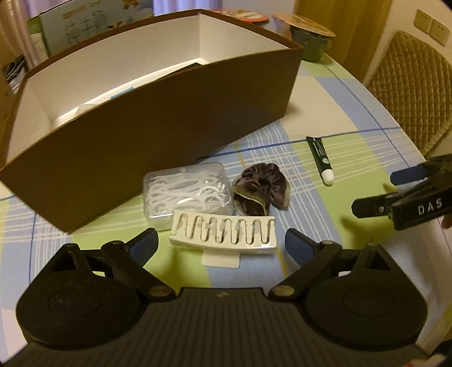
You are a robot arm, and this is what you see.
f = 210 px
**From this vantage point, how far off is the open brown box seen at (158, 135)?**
~18.2 centimeters

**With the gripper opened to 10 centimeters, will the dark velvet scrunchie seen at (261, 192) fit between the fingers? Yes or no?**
Yes

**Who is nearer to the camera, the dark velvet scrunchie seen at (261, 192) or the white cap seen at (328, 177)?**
The dark velvet scrunchie

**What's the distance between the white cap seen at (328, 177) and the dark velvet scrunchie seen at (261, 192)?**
~10.5 centimeters

